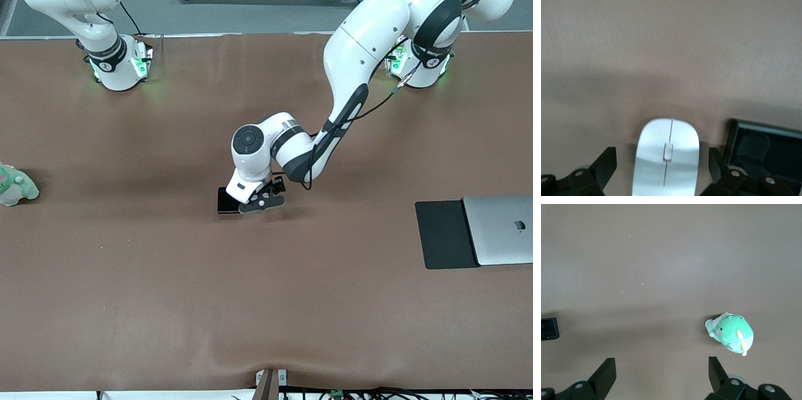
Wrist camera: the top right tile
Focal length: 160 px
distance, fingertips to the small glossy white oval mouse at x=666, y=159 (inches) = 1.4
